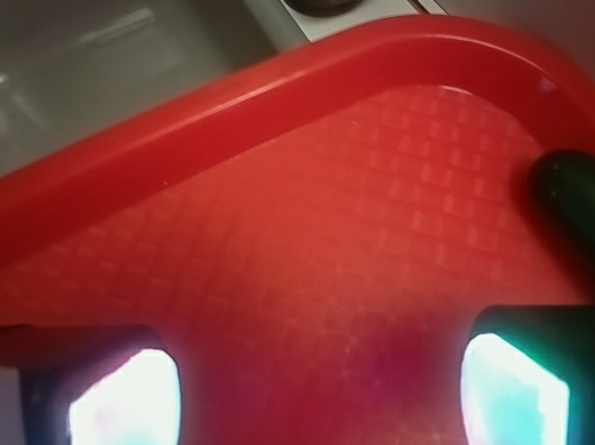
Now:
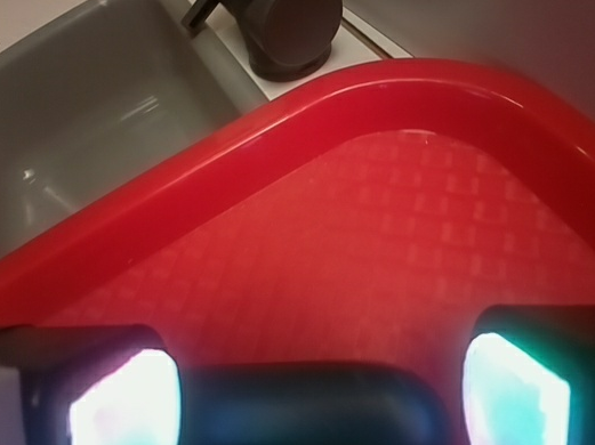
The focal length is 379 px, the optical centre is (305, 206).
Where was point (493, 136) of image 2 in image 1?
[523, 105]
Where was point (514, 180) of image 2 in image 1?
[533, 148]
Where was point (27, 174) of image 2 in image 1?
out of view
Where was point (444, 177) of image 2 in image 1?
[475, 137]
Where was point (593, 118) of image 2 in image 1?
out of view
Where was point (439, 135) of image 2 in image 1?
[472, 96]
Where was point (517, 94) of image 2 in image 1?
[552, 70]
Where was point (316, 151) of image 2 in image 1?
[359, 95]
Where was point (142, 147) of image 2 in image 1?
[135, 64]
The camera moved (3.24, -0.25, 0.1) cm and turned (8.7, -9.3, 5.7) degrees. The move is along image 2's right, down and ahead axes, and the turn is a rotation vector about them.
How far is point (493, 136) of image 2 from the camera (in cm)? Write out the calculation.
Match in image 1: (523, 105)
Lens distortion: too large to triangulate
Depth ~ 11.5 cm
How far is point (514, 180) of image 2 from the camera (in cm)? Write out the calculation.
Match in image 1: (533, 148)
Lens distortion: too large to triangulate
Depth ~ 11.3 cm
